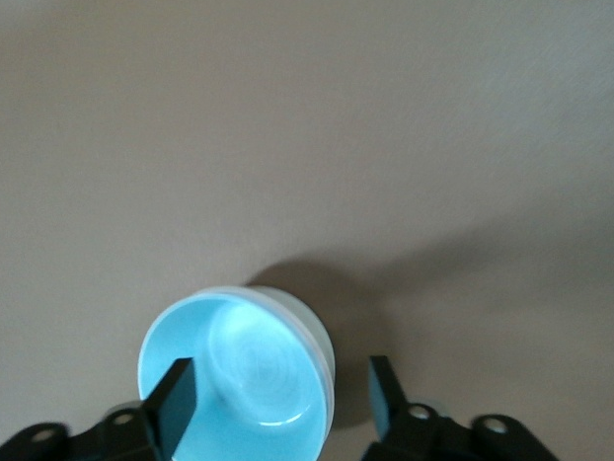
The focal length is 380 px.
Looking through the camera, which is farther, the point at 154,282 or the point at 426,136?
the point at 154,282

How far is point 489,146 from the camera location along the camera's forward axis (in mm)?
204

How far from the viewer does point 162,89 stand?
0.852 ft

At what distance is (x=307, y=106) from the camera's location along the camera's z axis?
235 millimetres

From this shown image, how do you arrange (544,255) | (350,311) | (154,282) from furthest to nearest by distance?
(154,282)
(350,311)
(544,255)

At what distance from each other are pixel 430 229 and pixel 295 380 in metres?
0.119

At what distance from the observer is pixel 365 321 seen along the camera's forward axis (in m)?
0.235

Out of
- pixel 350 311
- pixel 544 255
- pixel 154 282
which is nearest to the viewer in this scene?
pixel 544 255

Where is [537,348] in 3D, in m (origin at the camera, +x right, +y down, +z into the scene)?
(0.125, 0.064, 0.205)

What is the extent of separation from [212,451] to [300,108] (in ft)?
0.681

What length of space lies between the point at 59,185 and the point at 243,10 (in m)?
0.194

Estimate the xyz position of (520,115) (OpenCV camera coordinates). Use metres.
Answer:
(0.112, -0.060, 0.198)

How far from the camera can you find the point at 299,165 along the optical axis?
240 mm

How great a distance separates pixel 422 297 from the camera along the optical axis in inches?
8.79

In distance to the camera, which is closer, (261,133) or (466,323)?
(466,323)

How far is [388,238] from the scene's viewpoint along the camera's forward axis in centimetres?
22.7

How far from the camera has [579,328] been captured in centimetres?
19.7

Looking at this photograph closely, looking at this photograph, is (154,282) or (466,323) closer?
(466,323)

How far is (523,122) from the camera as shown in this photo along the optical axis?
198 millimetres

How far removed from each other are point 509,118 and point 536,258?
2.95 inches

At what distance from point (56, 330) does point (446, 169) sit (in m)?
0.323

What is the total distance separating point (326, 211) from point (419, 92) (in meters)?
0.087

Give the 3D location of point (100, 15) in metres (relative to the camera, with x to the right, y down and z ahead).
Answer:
(-0.148, -0.154, 0.271)
